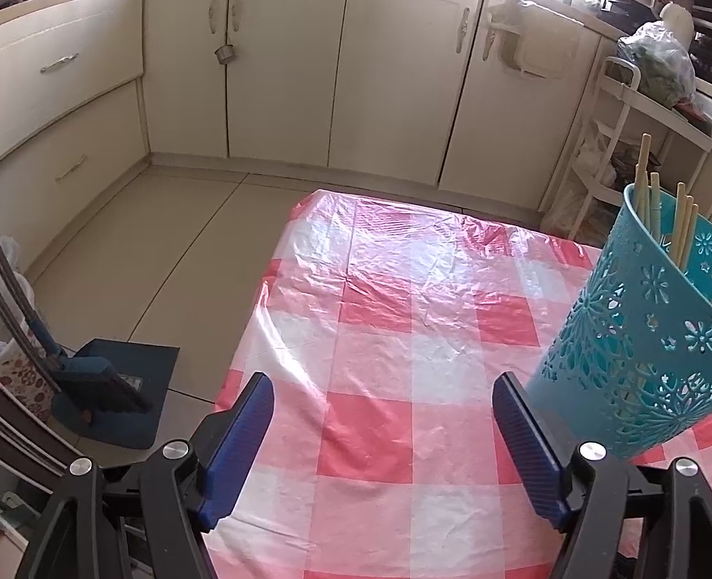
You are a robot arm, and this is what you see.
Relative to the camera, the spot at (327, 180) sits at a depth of 1.20 m.
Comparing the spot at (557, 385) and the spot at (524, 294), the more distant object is the spot at (524, 294).
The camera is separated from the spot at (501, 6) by 0.67 m.
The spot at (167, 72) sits 0.94 m from the camera.
